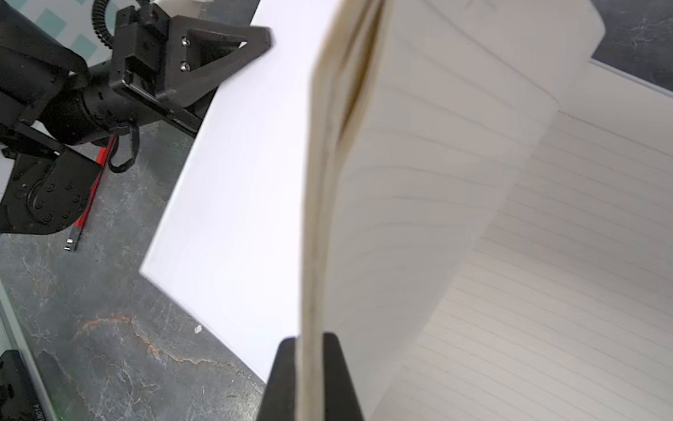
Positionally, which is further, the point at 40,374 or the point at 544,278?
the point at 40,374

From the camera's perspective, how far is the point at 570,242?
28.2cm

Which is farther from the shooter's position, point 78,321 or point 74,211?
point 78,321

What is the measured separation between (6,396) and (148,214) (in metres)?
0.220

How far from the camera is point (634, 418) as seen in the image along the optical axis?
249 millimetres

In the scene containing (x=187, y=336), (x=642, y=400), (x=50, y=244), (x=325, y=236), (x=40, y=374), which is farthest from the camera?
(x=50, y=244)

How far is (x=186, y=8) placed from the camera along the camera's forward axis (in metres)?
0.313

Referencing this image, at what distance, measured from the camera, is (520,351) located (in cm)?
27.6

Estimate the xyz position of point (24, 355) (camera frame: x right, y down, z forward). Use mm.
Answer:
(-345, 147, 427)

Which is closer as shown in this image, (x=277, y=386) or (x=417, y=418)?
(x=277, y=386)

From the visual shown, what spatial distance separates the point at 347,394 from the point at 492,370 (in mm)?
231

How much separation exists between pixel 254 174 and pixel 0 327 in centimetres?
41.9

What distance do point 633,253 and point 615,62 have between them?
0.452 ft

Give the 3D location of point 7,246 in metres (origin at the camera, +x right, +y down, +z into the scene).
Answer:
(-0.438, 0.043, 0.492)

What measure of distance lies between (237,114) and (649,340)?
0.294 metres

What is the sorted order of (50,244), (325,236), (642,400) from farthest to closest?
1. (50,244)
2. (642,400)
3. (325,236)

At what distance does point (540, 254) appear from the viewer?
0.286m

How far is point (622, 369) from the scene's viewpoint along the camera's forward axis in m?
0.257

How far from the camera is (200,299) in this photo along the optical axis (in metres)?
0.279

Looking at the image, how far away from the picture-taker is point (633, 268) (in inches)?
10.52

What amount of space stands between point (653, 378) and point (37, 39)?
443 mm

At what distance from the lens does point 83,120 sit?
29.4cm

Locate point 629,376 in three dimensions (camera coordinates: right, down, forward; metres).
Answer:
(0.171, 0.088, 0.255)
